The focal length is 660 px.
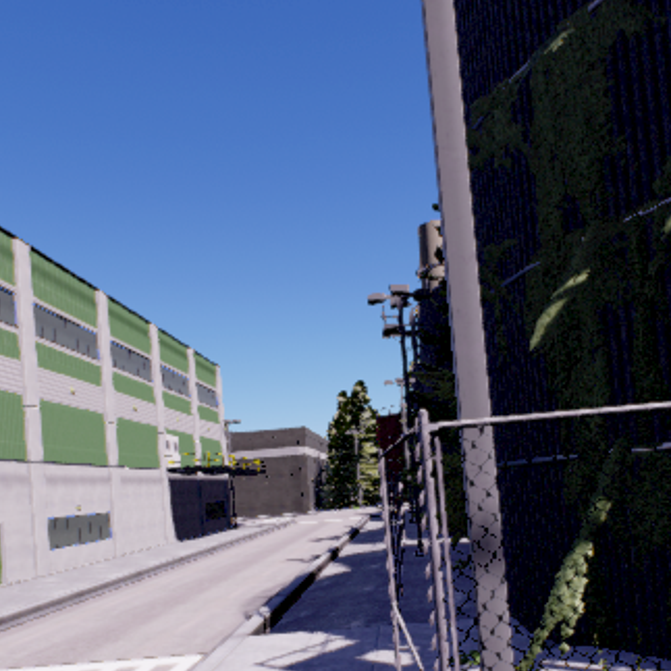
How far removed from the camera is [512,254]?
11518mm

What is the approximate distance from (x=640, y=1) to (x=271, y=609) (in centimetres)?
1277

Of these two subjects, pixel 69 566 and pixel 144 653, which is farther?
pixel 69 566

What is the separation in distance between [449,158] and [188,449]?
4988 centimetres

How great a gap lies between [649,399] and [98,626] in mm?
13911

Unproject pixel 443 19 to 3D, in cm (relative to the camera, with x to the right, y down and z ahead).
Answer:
(68, -186, 447)

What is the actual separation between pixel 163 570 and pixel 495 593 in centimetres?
2656

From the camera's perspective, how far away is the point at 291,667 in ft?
30.4

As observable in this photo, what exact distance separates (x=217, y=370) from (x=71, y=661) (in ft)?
167

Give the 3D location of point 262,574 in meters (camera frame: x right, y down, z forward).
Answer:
(-2.65, 8.84, 23.34)

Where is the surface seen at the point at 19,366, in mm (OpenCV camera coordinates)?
(-13801, 1709, 30504)

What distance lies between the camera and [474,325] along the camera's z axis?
4024mm

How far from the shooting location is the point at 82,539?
3331 cm

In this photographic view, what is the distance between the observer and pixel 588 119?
988cm

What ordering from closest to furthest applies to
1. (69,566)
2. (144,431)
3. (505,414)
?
(505,414) < (69,566) < (144,431)

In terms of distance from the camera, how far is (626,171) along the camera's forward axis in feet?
30.6

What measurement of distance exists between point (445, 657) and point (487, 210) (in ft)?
33.2

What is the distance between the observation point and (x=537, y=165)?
35.6 ft

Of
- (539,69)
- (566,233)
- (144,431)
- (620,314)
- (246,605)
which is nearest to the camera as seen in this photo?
(620,314)

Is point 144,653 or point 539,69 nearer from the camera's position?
point 539,69

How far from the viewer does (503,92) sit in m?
11.8

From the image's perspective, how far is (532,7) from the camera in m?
11.3

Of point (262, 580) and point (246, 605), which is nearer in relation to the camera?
point (246, 605)
